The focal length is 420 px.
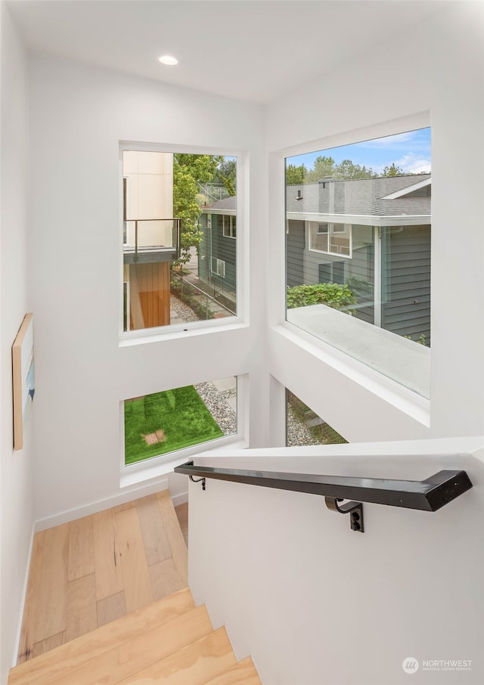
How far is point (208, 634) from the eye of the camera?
1.86 metres

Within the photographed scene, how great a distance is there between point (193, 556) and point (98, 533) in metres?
1.18

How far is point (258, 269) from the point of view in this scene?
149 inches

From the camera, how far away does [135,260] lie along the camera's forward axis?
3.39 m

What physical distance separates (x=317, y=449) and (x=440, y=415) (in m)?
1.29

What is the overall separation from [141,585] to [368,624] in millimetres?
2382

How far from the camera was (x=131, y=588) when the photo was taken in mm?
2781

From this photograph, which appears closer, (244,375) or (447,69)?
(447,69)

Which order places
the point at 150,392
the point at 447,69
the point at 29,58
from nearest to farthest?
the point at 447,69, the point at 29,58, the point at 150,392

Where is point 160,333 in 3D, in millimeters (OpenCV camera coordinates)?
(-701, -75, 3609)

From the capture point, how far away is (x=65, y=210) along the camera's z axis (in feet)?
9.48

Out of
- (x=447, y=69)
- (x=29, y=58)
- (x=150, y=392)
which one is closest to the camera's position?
(x=447, y=69)

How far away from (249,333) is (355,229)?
1450mm

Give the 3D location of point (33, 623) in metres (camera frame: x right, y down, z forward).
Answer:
(-1.24, 1.68, 2.50)

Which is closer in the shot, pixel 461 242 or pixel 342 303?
pixel 461 242

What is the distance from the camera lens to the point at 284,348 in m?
3.64

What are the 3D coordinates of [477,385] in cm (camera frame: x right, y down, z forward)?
(105, 19, 187)

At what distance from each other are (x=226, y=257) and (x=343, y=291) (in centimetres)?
123

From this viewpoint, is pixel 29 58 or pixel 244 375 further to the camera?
pixel 244 375

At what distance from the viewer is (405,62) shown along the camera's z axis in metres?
2.08

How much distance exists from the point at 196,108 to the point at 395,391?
255cm

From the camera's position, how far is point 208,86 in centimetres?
306

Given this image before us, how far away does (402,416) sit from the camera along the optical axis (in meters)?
2.34
